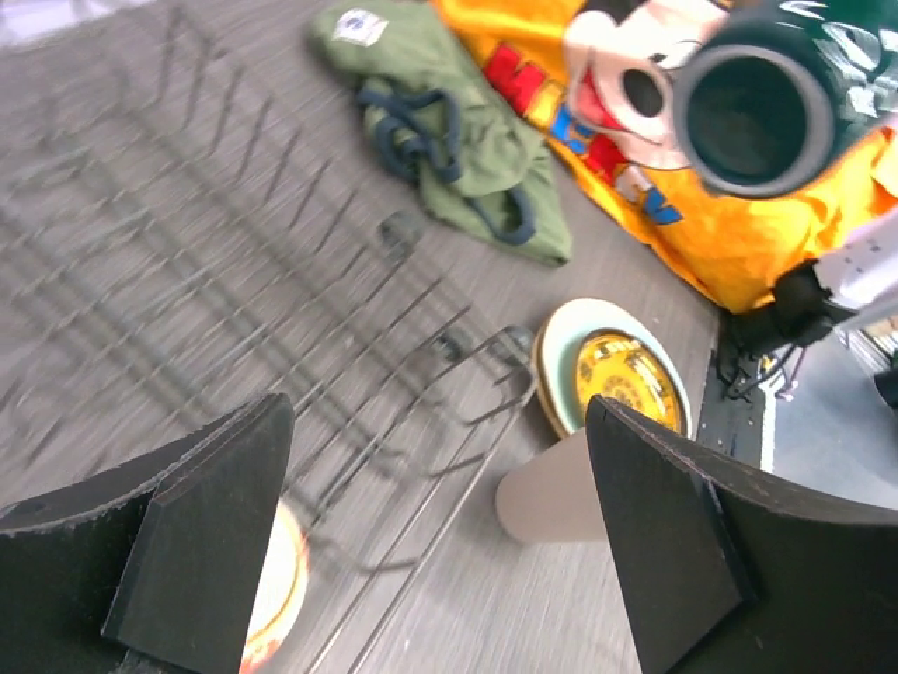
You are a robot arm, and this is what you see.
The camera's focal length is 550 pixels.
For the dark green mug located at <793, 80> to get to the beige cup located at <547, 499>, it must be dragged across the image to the left.
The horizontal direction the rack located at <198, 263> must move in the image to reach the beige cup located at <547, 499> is right.
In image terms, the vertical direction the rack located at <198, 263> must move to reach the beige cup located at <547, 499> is down.
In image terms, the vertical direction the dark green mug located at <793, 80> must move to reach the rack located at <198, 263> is down.
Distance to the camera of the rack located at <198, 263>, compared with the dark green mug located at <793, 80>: farther.
